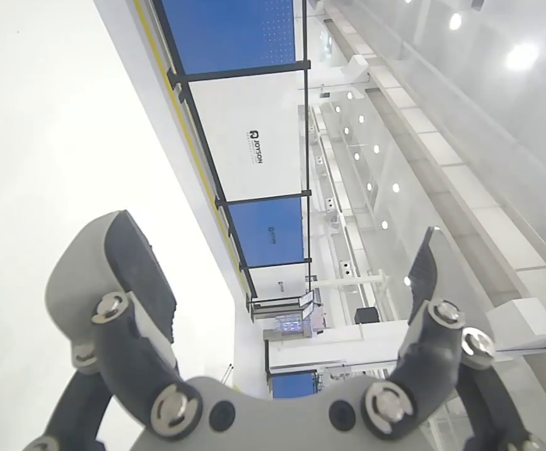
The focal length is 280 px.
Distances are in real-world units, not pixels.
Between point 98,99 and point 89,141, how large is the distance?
0.177 feet

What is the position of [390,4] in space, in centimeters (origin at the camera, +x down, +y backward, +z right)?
(-394.5, -456.7, 208.9)

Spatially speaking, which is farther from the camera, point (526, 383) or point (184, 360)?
point (526, 383)

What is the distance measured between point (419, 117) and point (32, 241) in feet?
16.626

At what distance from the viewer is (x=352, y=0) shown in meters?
5.798

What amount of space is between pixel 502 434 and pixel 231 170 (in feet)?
7.480

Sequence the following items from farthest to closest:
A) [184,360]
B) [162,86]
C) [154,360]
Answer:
[162,86] → [184,360] → [154,360]

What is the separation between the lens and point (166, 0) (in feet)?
5.068

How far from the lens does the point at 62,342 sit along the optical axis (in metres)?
0.261

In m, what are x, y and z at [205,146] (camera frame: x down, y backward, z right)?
(-0.632, -2.144, -0.521)

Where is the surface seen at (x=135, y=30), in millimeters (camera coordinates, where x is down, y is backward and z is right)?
(-1117, -1509, -781)

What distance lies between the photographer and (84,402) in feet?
0.260

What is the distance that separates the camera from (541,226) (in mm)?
2933

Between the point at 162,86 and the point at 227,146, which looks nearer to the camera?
the point at 162,86

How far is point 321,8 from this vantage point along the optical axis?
589.3 cm

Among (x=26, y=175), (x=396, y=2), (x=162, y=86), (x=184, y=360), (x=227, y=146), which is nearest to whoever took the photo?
(x=26, y=175)

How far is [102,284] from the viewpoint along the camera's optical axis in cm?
8.3

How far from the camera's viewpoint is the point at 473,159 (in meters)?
3.607

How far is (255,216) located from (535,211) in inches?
118.46

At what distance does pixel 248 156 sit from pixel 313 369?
2.687 m

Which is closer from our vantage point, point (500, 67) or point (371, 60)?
point (500, 67)

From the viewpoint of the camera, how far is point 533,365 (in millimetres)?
2862

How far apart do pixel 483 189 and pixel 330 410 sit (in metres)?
4.297
